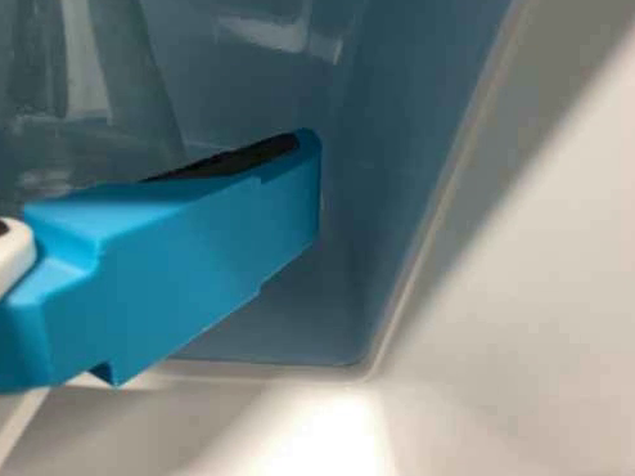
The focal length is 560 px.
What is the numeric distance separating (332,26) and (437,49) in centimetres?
9.7

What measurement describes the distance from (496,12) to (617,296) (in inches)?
3.18

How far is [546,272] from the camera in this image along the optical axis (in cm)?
11.1

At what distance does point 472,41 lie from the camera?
0.151 metres

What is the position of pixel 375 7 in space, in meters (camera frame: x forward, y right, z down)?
(0.241, 0.025, -0.100)

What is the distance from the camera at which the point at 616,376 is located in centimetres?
9.3

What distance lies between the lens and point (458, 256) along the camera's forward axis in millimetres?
148

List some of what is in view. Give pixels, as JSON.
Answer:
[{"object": "glass Erlenmeyer flask", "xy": [52, 76]}]

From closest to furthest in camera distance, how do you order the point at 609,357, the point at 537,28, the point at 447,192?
the point at 609,357 < the point at 537,28 < the point at 447,192

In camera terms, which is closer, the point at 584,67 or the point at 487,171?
the point at 584,67

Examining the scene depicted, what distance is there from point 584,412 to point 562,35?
74 mm

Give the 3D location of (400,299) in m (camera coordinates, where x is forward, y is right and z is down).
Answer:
(0.181, 0.027, 0.020)

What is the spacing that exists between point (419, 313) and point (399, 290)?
0.015 metres

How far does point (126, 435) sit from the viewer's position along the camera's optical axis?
160 millimetres

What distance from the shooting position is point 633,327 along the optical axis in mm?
90

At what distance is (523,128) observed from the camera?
12.3 cm

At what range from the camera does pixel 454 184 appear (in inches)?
6.05

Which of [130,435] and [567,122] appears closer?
[567,122]
